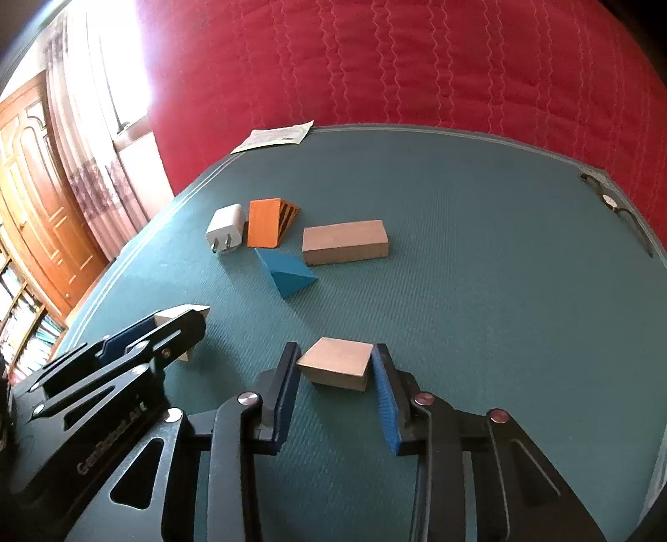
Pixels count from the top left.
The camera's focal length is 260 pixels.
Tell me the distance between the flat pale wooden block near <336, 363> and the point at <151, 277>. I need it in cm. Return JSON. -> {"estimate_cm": 21.0}
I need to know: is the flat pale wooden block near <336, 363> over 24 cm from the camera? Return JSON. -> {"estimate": false}
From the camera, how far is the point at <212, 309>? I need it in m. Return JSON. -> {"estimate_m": 0.170}
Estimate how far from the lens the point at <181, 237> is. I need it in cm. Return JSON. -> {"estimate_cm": 24.6}
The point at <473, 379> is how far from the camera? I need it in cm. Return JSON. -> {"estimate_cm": 11.4}
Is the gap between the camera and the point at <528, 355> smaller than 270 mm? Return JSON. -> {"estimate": true}
